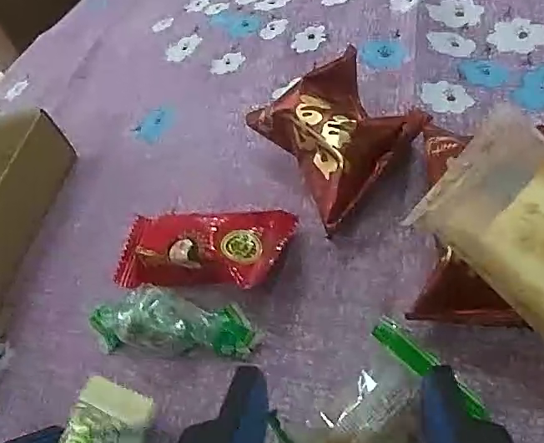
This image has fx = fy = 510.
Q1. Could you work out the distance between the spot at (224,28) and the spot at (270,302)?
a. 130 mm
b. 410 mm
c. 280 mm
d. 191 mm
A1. d.

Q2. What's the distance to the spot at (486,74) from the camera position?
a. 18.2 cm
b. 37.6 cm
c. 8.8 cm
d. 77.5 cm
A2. a.

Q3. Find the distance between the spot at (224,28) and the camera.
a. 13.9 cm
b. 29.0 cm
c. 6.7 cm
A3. b.

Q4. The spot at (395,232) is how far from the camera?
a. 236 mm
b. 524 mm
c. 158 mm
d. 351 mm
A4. c.

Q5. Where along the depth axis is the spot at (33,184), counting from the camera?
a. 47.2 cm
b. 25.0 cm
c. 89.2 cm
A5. b.

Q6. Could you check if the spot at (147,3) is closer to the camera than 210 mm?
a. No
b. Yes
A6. a.

